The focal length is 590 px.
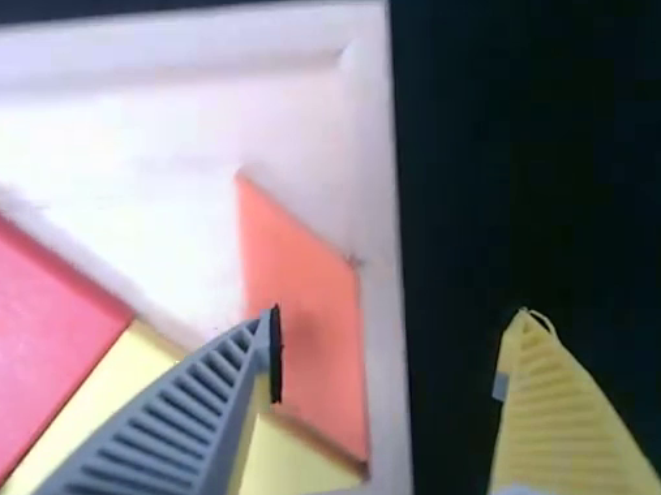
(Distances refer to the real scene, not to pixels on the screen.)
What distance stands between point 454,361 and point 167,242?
7.7 centimetres

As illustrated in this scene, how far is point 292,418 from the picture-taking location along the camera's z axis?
14.7cm

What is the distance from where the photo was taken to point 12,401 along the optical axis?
13.2cm

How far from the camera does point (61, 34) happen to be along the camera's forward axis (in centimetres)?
11.8

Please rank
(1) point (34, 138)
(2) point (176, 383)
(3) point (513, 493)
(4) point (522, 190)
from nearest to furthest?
1. (3) point (513, 493)
2. (2) point (176, 383)
3. (1) point (34, 138)
4. (4) point (522, 190)

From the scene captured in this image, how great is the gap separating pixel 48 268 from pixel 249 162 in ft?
0.161

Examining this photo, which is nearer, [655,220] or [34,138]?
[34,138]

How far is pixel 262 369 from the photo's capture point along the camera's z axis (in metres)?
0.114

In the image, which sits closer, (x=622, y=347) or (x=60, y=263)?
(x=60, y=263)

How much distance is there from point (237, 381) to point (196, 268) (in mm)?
40

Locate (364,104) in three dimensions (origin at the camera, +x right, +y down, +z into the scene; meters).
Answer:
(0.007, -0.031, 0.130)

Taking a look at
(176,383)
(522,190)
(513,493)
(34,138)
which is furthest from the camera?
(522,190)

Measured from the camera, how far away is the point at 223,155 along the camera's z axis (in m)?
0.130

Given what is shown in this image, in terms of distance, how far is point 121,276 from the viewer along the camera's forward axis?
0.436ft

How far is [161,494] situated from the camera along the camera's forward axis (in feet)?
0.260

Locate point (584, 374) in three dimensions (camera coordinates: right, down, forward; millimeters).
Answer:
(44, 22, 106)

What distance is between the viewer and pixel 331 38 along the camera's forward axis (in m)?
0.126

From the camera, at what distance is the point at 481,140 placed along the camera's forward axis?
0.141m

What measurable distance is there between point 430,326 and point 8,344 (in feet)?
0.322

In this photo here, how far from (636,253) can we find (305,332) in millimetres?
87

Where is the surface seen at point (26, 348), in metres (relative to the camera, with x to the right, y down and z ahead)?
(-0.067, 0.022, 0.130)

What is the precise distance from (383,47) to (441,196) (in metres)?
0.037

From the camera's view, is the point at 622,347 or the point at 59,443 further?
the point at 622,347
